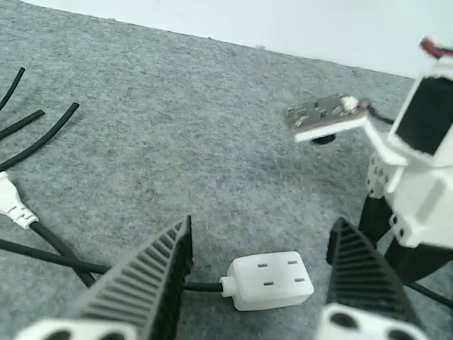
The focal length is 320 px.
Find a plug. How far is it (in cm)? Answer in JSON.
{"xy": [272, 280], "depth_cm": 19.5}
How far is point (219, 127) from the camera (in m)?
0.31
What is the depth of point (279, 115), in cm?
35.3
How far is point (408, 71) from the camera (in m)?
0.52
